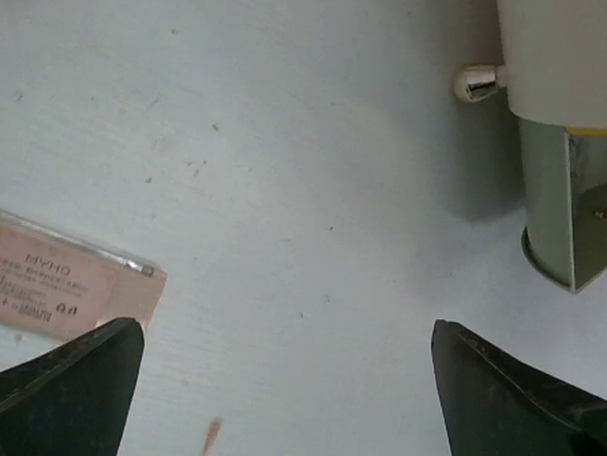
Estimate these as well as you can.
### Distance of the surface at (274, 432) from the lens, in cm? Return JSON.
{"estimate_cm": 32.8}

### Which of the surface at (203, 242) and the surface at (427, 10) is at the front, depth-wise? Return JSON.
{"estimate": "surface at (203, 242)"}

### Depth to the surface at (349, 82), please. Measure in cm. Return JSON.
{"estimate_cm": 31.5}

### Checking: how far is the surface at (184, 272) from my camera right now, in cm? Return JSON.
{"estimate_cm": 27.6}

### Of the surface at (217, 15) and the surface at (322, 292), which one is farther from the camera? Return JSON.
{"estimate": "surface at (322, 292)"}

### How distant is the surface at (217, 15) from the surface at (427, 10), in cm? Return JSON.
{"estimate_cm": 14.3}

